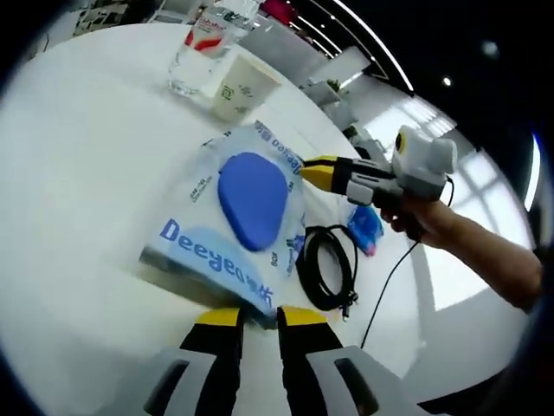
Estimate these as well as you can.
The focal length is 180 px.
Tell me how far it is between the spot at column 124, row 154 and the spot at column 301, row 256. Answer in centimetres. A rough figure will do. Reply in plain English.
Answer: The 3D distance between the spot at column 124, row 154 and the spot at column 301, row 256 comes to 19cm.
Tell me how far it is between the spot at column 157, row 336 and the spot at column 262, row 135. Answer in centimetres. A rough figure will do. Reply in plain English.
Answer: The 3D distance between the spot at column 157, row 336 and the spot at column 262, row 135 comes to 24cm.
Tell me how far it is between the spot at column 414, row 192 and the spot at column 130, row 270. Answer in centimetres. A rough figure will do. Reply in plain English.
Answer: The 3D distance between the spot at column 414, row 192 and the spot at column 130, row 270 comes to 27cm.
